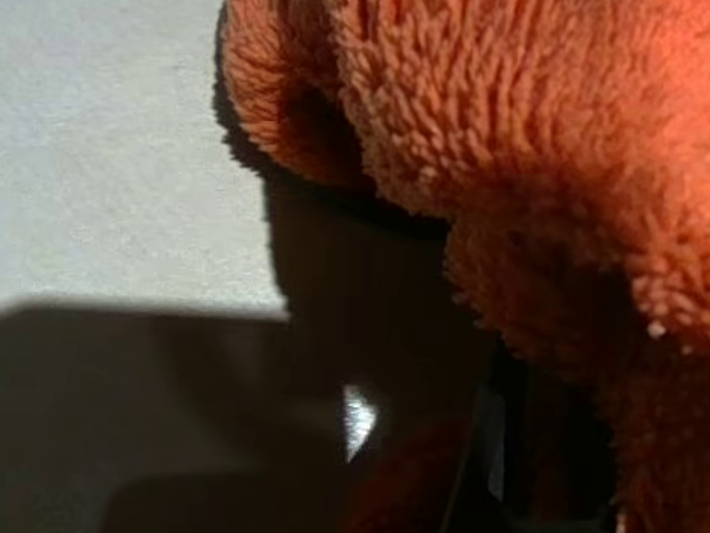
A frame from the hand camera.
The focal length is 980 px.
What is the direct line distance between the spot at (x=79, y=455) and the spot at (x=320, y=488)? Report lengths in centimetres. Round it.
3 centimetres
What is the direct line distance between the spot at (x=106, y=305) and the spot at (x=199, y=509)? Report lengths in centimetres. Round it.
3 centimetres
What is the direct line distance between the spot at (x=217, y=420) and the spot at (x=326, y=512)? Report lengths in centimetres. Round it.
2 centimetres
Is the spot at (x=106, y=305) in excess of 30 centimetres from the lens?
no
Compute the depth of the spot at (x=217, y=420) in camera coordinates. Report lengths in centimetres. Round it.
13 centimetres
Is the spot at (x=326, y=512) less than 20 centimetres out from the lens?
yes
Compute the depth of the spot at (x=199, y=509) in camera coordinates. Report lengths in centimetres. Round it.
12 centimetres
